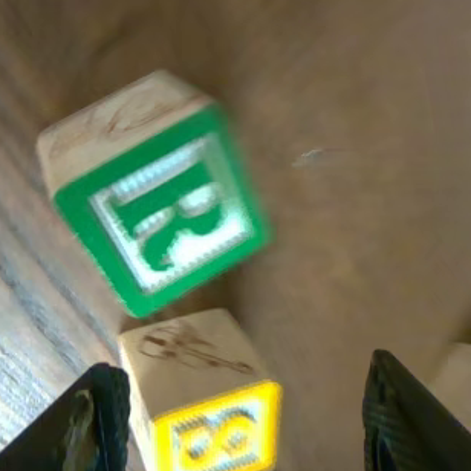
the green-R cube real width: 0.030 metres
